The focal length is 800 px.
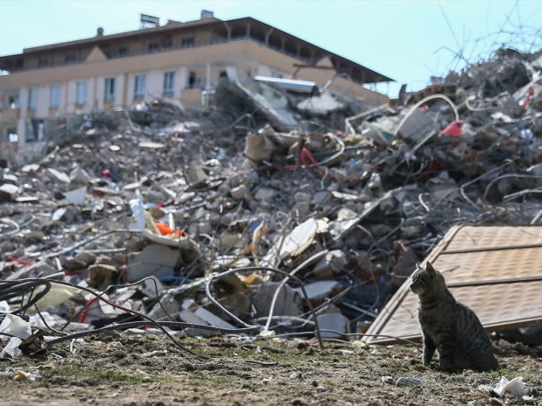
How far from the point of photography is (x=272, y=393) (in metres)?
4.18

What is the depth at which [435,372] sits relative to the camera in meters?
5.70

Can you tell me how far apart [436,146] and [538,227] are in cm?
323

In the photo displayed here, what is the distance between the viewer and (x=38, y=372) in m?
4.26

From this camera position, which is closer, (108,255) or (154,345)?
(154,345)

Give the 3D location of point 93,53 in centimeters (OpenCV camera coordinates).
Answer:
(-1018, -855, 4599)

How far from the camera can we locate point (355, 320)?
896 centimetres

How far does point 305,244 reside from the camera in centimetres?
989

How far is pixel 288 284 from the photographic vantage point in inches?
363

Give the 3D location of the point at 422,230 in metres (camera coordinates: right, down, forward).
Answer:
(1.92, 0.35, 10.13)

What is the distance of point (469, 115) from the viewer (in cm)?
1336

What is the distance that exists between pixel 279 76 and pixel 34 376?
36.9m

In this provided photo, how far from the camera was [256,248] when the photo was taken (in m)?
10.3

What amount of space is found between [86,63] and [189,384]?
43.9 metres

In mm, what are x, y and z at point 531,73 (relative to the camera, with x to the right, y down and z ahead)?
(5108, -2546, 15657)

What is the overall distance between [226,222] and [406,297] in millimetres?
3930

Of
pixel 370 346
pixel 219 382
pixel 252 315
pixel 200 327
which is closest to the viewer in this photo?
pixel 219 382

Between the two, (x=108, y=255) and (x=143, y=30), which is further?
(x=143, y=30)

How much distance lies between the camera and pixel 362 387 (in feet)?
15.1

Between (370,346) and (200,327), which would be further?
(370,346)

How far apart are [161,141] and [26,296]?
9615 millimetres

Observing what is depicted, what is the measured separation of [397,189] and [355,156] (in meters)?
1.65

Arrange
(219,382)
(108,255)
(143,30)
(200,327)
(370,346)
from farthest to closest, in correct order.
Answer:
(143,30)
(108,255)
(370,346)
(200,327)
(219,382)
